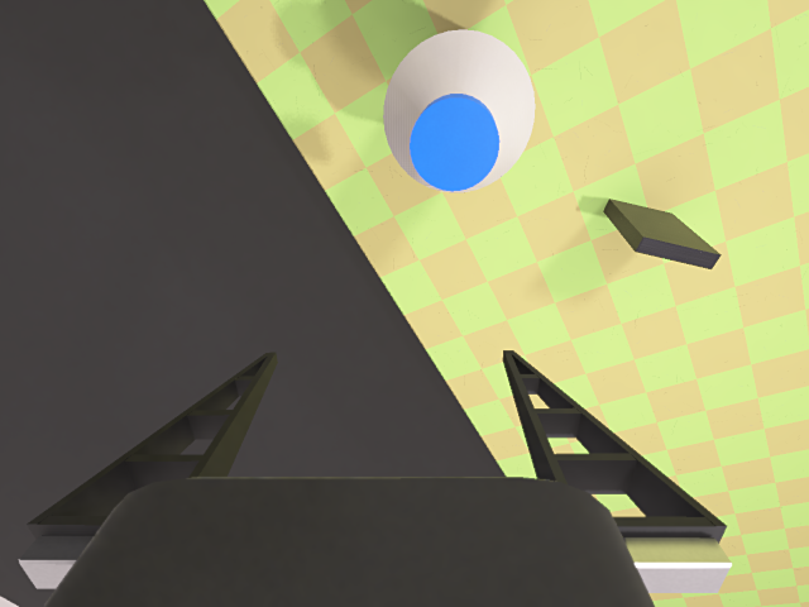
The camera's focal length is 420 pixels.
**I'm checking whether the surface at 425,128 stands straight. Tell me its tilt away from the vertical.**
About 90 degrees.

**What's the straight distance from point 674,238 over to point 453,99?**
About 21.9 centimetres.

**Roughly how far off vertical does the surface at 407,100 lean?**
About 28 degrees.

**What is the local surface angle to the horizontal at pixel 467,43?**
About 62 degrees.

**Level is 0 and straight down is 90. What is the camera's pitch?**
About 57 degrees.

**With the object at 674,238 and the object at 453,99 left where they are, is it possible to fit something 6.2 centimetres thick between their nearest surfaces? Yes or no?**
Yes.

